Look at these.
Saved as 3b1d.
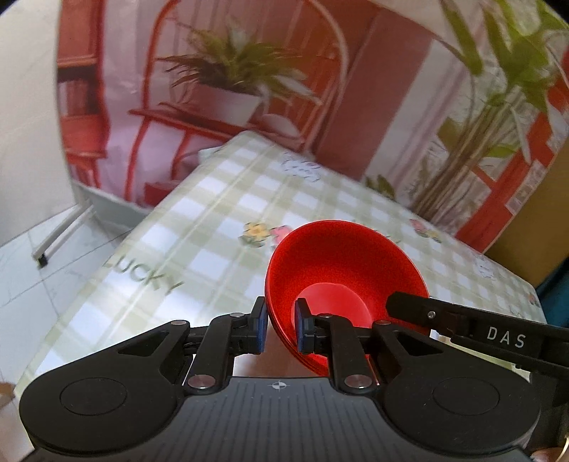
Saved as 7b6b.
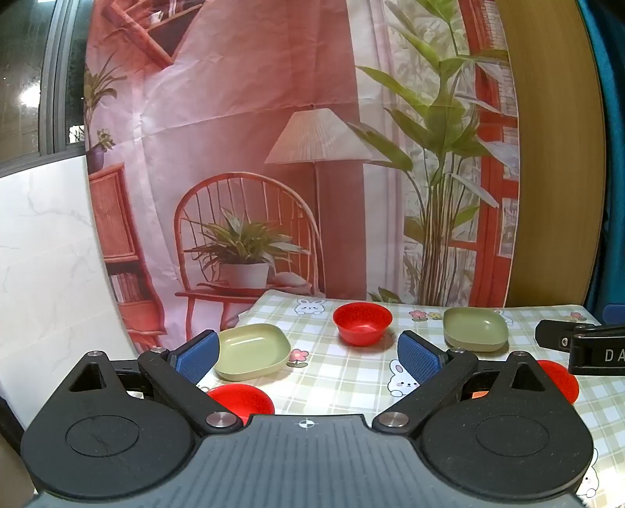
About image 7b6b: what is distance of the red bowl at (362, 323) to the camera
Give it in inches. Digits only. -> 24.1
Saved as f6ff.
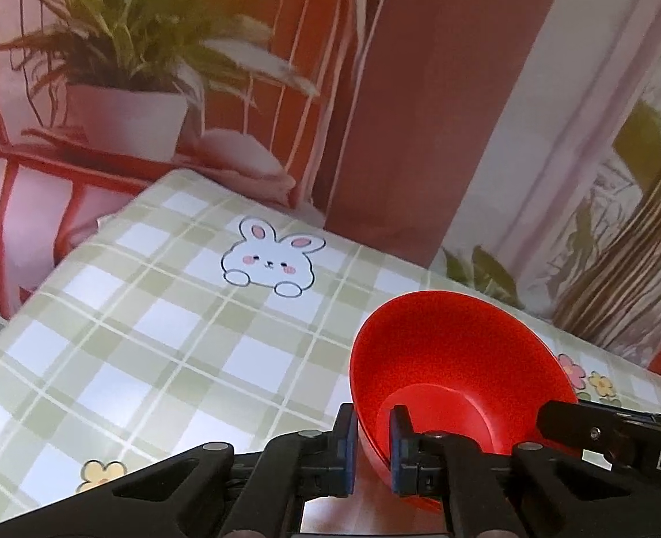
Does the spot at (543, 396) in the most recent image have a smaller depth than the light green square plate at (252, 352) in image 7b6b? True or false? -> True.
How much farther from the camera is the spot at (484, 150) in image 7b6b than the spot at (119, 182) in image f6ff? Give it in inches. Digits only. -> 4.1
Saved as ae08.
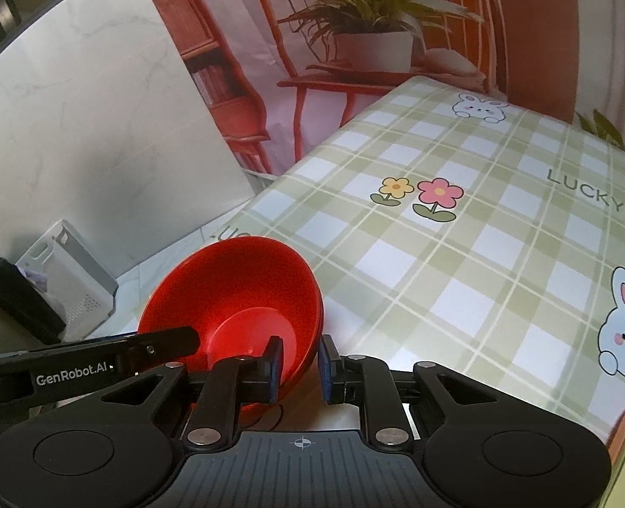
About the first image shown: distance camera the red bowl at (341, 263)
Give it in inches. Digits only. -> 8.3
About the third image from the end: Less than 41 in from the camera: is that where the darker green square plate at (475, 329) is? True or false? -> True.
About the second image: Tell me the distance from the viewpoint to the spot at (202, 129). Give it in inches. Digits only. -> 25.5
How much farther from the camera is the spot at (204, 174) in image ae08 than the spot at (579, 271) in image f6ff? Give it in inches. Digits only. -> 27.2
